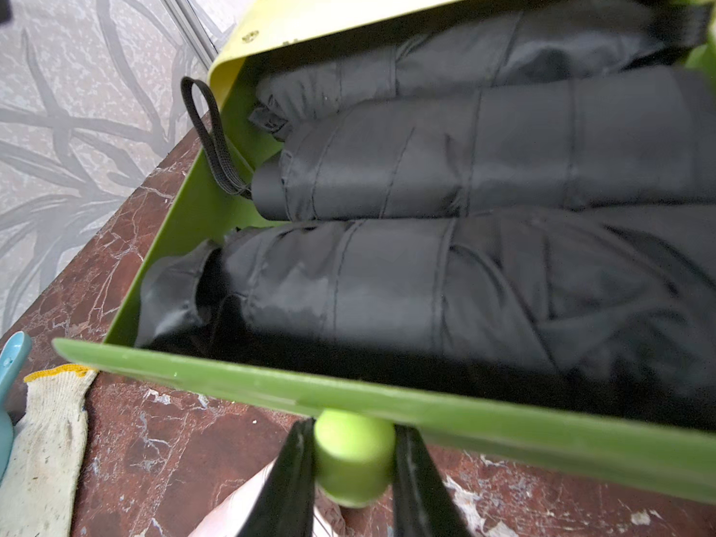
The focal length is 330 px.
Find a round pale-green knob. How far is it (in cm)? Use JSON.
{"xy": [353, 463], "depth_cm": 7.5}
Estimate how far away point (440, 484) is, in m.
0.069
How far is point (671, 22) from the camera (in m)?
0.102
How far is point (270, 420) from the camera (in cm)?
28.3
